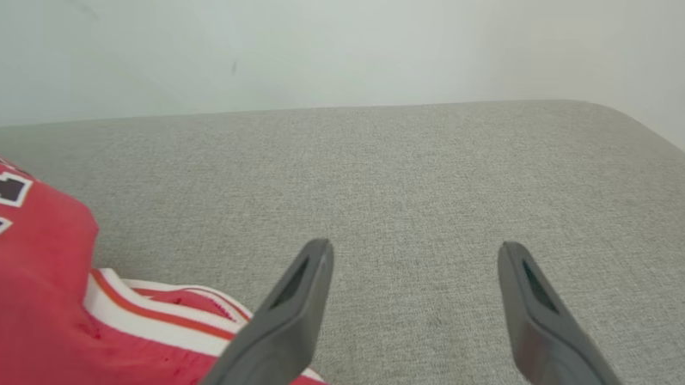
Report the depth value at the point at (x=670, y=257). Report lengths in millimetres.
Around 208 millimetres

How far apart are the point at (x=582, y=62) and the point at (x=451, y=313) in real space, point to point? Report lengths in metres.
Around 0.553 metres

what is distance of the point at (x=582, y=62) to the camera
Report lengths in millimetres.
Around 581 millimetres

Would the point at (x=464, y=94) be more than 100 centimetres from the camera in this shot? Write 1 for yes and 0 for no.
0

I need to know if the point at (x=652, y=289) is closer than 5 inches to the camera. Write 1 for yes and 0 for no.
0

